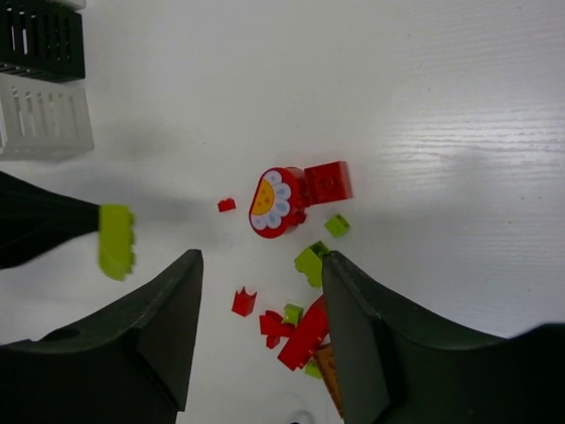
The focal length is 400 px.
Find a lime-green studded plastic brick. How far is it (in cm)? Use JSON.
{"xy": [115, 217], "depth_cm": 28.2}
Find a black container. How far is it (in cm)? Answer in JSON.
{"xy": [1, 27], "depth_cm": 38.0}
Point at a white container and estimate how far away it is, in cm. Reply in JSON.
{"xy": [14, 118], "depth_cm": 39.0}
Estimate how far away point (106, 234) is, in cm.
27.7
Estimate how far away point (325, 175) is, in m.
0.33
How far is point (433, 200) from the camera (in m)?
0.31
